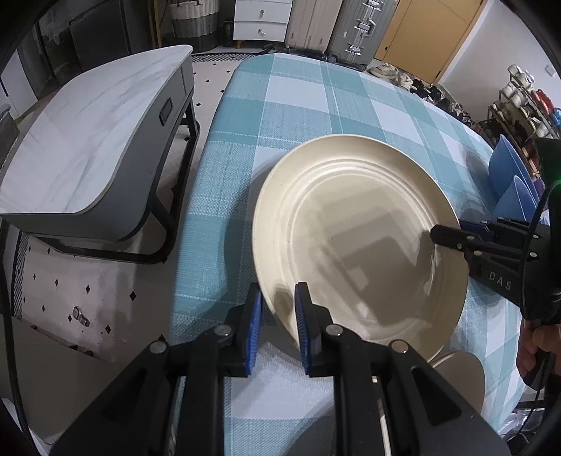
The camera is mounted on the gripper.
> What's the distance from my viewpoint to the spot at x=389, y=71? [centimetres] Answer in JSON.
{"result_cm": 116.3}
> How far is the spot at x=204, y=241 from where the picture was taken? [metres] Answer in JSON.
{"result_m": 0.145}
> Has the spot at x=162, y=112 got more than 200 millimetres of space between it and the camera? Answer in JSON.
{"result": true}
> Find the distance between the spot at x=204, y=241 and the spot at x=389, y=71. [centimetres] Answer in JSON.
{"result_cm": 186.0}
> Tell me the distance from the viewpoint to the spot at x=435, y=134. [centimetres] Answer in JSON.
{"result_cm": 26.4}
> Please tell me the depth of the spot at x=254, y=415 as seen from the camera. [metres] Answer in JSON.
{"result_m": 0.105}
